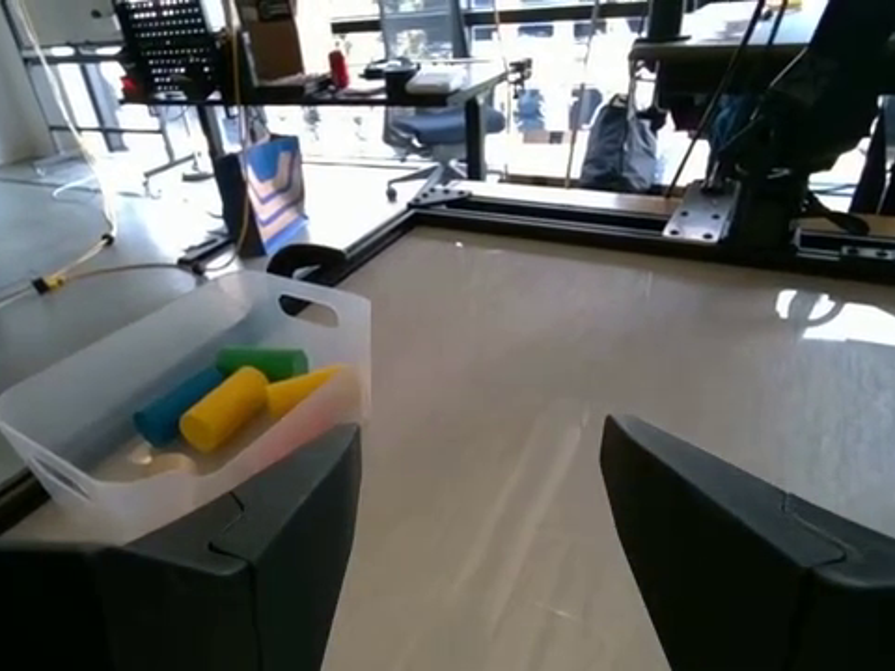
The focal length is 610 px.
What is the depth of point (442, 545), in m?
0.323
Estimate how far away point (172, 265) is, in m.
2.911
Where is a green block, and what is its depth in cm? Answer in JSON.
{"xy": [282, 364], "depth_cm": 42.3}
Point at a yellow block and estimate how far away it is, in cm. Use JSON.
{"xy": [220, 412], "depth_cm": 38.0}
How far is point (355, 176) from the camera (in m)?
3.621
